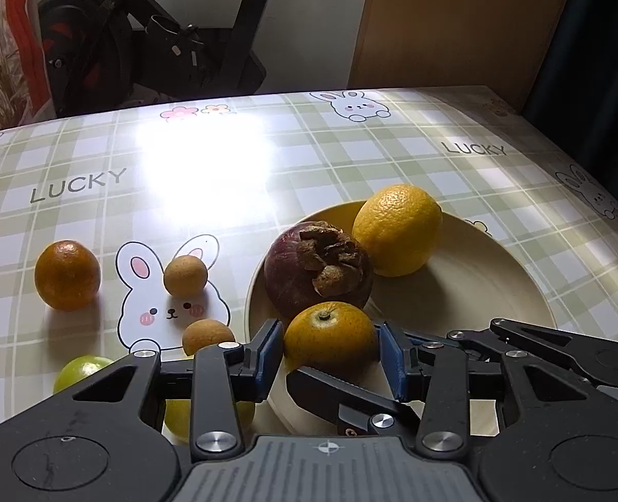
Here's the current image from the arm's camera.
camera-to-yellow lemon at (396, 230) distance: 222 millimetres.
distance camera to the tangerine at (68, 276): 189 millimetres.
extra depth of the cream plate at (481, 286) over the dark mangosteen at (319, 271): 65 millimetres.
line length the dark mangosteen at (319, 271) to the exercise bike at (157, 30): 760 millimetres.
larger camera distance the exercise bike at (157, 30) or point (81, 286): The exercise bike at (157, 30).
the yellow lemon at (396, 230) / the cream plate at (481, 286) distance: 86 millimetres.
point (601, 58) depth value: 400 millimetres.
